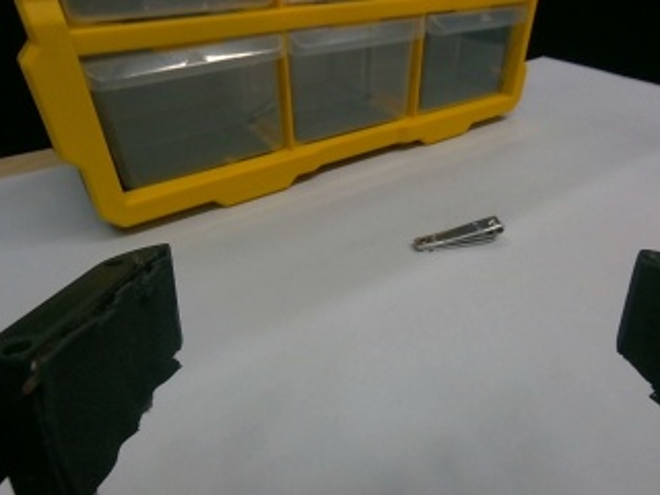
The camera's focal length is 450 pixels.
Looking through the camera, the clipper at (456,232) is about 279mm away.
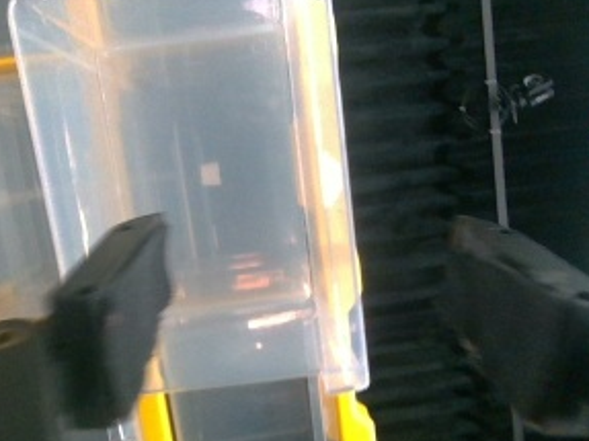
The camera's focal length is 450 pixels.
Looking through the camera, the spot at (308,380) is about 222mm away.
